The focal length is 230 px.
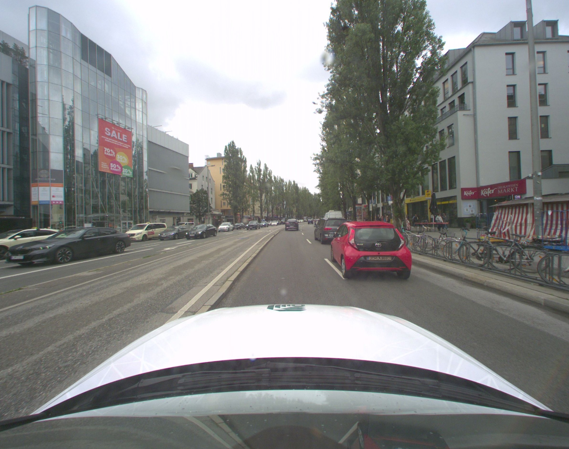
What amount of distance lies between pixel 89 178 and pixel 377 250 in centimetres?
3500

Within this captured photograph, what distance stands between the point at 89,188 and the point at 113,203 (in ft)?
11.5

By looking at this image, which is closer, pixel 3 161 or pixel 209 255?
pixel 209 255

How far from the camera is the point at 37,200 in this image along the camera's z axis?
2455cm

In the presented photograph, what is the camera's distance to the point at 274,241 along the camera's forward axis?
627 inches

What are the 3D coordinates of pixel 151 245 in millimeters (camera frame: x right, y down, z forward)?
(-9784, 1549, 16972)

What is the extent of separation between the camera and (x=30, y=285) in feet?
18.8

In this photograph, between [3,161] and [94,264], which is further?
[3,161]

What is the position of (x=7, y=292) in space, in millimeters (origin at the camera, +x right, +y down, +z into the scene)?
(-6010, 1452, 5022)

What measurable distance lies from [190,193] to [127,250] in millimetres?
58835

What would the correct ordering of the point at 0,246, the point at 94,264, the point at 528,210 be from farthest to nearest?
1. the point at 0,246
2. the point at 528,210
3. the point at 94,264

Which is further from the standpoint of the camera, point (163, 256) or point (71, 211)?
point (71, 211)

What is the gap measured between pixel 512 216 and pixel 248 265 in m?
12.9

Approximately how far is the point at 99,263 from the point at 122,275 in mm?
4398

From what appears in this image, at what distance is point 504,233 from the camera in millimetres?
11539

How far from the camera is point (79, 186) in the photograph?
89.0 feet

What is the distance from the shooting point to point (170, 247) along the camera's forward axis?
591 inches

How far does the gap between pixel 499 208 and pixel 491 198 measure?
1237 centimetres

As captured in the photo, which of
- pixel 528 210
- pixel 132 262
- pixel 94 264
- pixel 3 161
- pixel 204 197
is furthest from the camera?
pixel 204 197

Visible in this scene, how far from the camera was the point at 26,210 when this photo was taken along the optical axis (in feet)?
88.0

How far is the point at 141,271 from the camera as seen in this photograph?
6631 millimetres

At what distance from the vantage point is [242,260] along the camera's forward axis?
26.5 feet

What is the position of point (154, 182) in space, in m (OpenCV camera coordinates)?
(-25.58, -8.20, 44.93)
